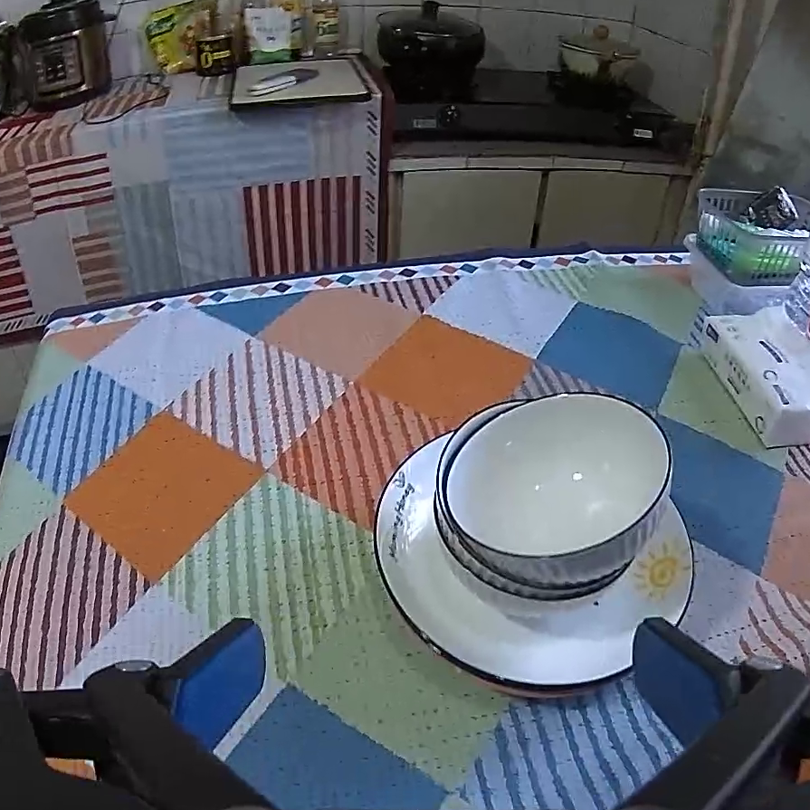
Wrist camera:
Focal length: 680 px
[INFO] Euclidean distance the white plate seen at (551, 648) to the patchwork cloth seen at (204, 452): 310 mm
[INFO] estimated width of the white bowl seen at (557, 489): 114 mm
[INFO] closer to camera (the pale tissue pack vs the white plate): The white plate
